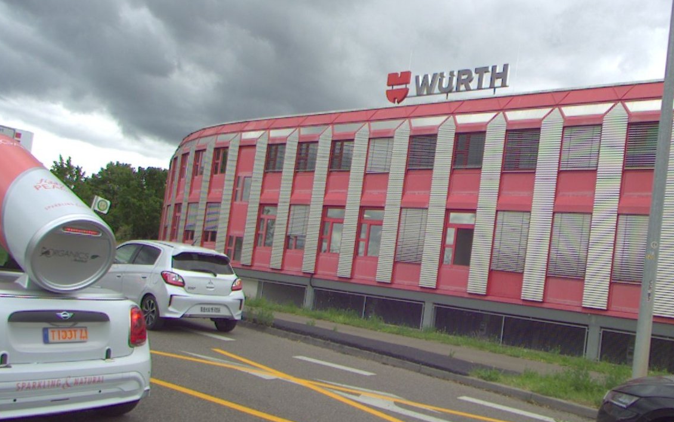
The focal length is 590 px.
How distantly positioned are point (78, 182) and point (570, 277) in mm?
68161

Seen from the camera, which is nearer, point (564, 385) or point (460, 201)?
point (564, 385)

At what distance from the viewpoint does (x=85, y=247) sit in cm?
448

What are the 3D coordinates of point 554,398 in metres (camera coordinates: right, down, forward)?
(2.93, 2.42, 7.45)

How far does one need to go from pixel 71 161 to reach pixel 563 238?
2647 inches

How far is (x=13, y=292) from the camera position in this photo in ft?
14.1

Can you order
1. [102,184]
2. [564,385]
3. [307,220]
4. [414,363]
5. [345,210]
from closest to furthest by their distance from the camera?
[564,385] < [414,363] < [345,210] < [307,220] < [102,184]

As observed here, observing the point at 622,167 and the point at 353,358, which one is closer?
the point at 353,358

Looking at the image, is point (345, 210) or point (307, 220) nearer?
point (345, 210)

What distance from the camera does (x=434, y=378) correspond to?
344 inches

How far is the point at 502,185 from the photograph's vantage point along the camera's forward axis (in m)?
20.3

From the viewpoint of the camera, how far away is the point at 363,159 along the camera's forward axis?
82.0ft

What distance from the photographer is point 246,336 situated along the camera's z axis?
11.1 m

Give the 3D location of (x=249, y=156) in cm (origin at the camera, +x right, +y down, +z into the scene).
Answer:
(-419, -250, 3052)

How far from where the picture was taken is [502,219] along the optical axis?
65.8 feet

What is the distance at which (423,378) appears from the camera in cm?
865

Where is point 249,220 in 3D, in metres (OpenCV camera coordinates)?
(-4.11, 0.49, 29.43)

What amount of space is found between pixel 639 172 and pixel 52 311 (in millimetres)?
17078

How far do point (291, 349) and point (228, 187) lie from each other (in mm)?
21604

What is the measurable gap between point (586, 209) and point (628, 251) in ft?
6.14

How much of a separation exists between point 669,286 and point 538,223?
4633 mm

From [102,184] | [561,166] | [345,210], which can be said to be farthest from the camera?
[102,184]

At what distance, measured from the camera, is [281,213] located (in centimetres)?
2801
